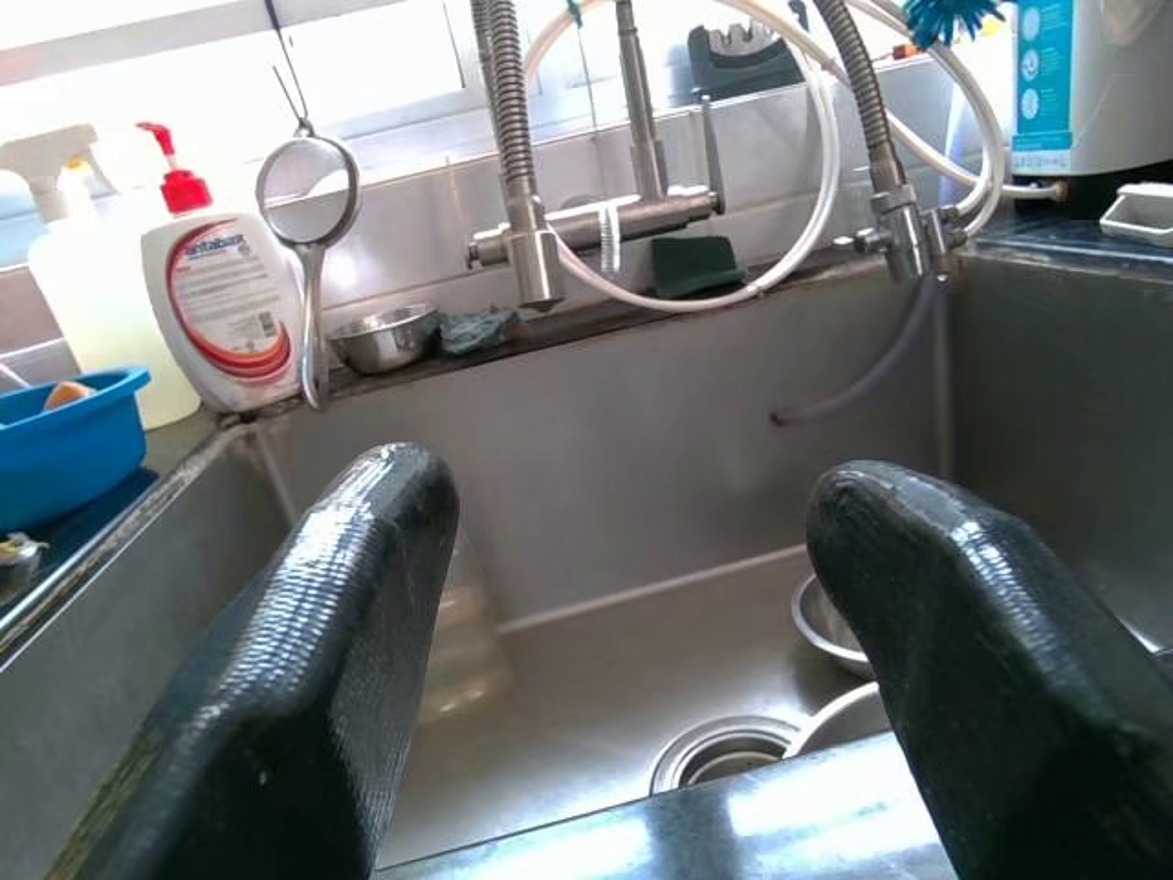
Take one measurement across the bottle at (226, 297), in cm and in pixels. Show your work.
Actual size ≈ 18.7 cm
Edge pixels: (169, 133), (263, 403)
Apparent size = √((263 − 169)² + (403 − 133)²) = 286 px
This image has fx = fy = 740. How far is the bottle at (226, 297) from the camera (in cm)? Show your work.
Distance from the camera = focal length × actual size / apparent size = 740 × 18.7 / 286 = 48.4 cm
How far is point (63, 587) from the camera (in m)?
0.30
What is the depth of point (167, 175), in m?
0.48
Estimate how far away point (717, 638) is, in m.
0.54
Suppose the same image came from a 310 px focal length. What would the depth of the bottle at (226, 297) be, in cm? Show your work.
Distance from the camera = focal length × actual size / apparent size = 310 × 18.7 / 286 = 20.3 cm
